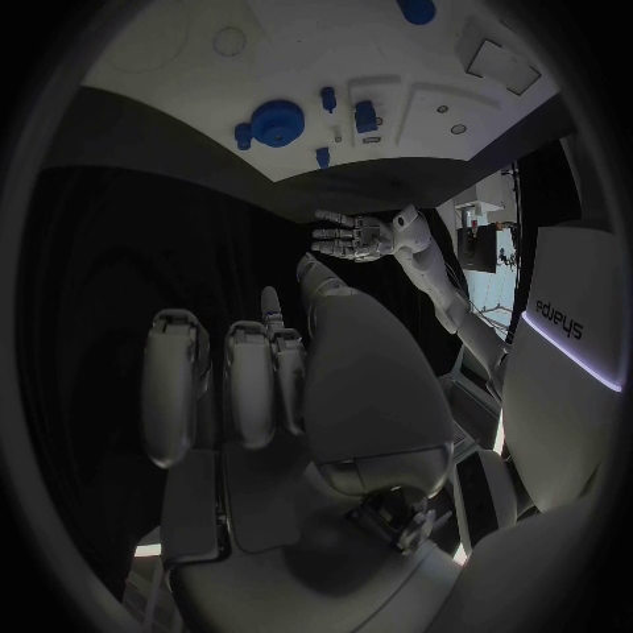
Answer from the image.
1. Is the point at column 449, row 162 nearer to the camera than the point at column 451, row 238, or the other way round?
Between the point at column 451, row 238 and the point at column 449, row 162, the one closer to the camera is the point at column 449, row 162.
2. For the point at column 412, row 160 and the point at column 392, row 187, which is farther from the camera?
Given the point at column 412, row 160 and the point at column 392, row 187, the farther one from the lens is the point at column 392, row 187.
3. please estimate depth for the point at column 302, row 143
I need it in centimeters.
The image puts the point at column 302, row 143 at a depth of 20.6 centimeters.
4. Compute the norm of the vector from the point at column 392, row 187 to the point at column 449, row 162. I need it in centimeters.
The distance of the point at column 392, row 187 from the point at column 449, row 162 is about 18.1 centimeters.
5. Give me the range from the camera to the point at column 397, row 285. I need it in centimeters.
Looking through the camera, the point at column 397, row 285 is about 113.0 centimeters away.
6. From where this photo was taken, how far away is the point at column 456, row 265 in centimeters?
The point at column 456, row 265 has a depth from the camera of 123.0 centimeters.
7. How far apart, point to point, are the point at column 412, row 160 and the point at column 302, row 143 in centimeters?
The estimated distance from the point at column 302, row 143 to the point at column 412, row 160 is 20.4 centimeters.
